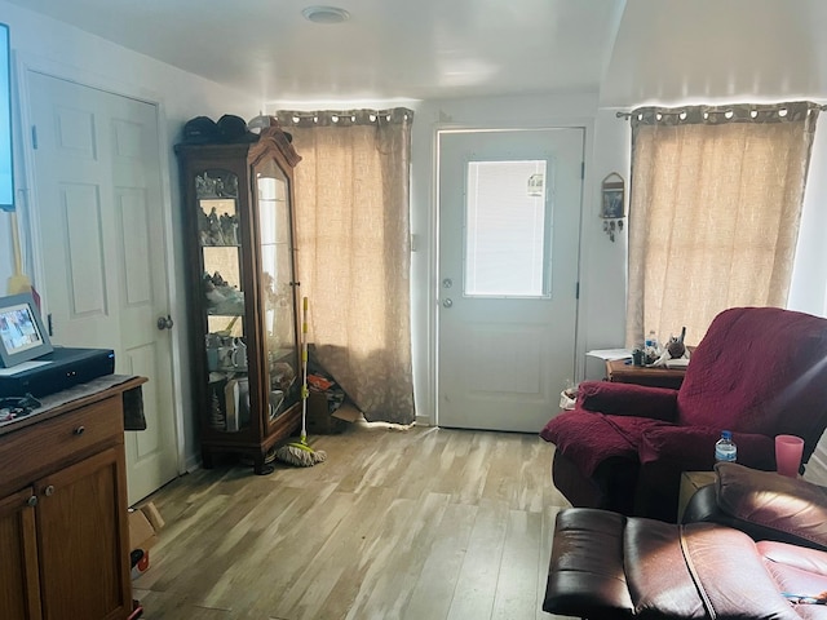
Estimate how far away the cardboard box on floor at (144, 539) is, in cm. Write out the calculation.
Edges: (143, 504), (147, 570)
Physical size ≈ 26.6 cm
Size in the image = √((147 − 143)² + (570 − 504)²) = 66 px
Focal length ≈ 620 px
Depth = focal length × physical size ÷ size in the image = 620 × 26.6 ÷ 66 = 249.9 cm
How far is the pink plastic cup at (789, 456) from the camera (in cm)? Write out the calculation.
Edges: (789, 435), (789, 476)
Physical size ≈ 14.5 cm
Size in the image = 476 − 435 = 41 px
Depth = focal length × physical size ÷ size in the image = 620 × 14.5 ÷ 41 = 219.3 cm
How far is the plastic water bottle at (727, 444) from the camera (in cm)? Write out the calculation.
Edges: (725, 430), (725, 462)
Physical size ≈ 11.5 cm
Size in the image = 462 − 430 = 32 px
Depth = focal length × physical size ÷ size in the image = 620 × 11.5 ÷ 32 = 222.8 cm
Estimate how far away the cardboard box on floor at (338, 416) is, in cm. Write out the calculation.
Edges: (306, 413), (359, 413)
Physical size ≈ 34.8 cm
Size in the image = 359 − 306 = 53 px
Depth = focal length × physical size ÷ size in the image = 620 × 34.8 ÷ 53 = 407.1 cm
